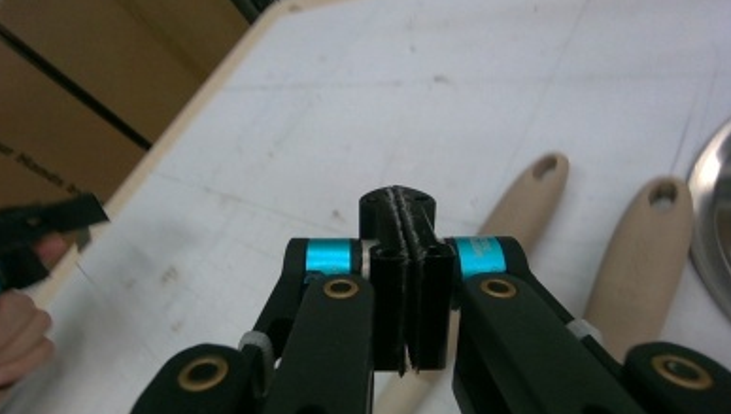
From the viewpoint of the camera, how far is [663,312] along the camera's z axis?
0.442 ft

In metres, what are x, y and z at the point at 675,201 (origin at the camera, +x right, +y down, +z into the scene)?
(0.110, -0.002, 0.149)

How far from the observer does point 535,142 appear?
0.212 metres

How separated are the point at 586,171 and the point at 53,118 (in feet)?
6.168

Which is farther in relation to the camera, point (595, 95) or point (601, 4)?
point (601, 4)

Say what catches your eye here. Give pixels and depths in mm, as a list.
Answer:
- skimmer handle (643, 252): 141 mm

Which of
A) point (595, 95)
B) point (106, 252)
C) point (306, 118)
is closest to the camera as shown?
point (595, 95)

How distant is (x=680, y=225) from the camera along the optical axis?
0.144 meters

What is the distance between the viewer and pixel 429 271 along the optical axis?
74 mm

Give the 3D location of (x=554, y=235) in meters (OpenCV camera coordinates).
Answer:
(0.081, 0.012, 0.180)

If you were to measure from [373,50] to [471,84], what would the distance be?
0.123 m

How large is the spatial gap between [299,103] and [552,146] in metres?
0.233

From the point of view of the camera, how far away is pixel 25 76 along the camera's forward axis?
4.713 feet

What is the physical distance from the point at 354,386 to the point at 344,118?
0.284 metres

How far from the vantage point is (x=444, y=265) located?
0.243 ft

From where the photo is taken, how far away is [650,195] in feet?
0.505

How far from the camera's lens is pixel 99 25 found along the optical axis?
1.505m

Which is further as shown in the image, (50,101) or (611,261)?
(50,101)
